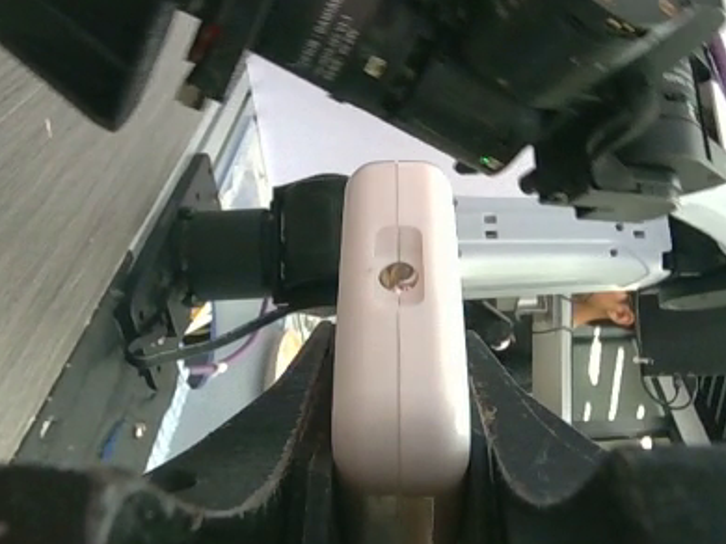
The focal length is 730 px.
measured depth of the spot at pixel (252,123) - 76.1 cm
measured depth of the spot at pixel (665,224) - 48.1 cm
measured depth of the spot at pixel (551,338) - 112.2 cm
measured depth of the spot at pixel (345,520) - 9.4 cm
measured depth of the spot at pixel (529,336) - 118.5 cm
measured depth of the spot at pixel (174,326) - 47.9 cm
